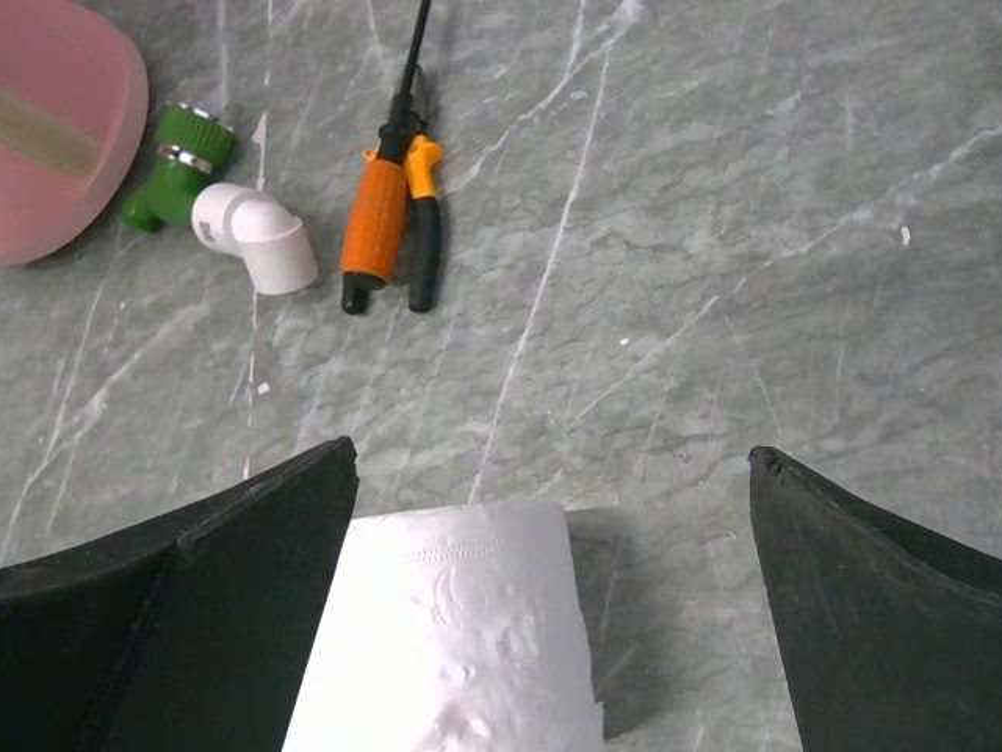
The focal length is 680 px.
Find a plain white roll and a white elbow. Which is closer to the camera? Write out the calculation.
Plain white roll: at (446, 666), depth ≈ 20.4 cm
White elbow: at (245, 226), depth ≈ 34.2 cm
Comparison: 20.4 < 34.2
Answer: plain white roll
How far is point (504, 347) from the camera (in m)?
0.334
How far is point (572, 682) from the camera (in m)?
0.231
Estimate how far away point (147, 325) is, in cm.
40.7
